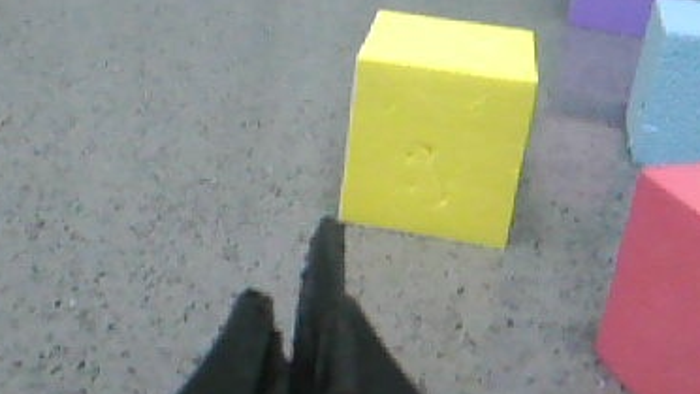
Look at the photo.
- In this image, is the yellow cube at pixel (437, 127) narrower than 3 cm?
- no
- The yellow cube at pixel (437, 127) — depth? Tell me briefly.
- Roughly 31.1 cm from the viewpoint.
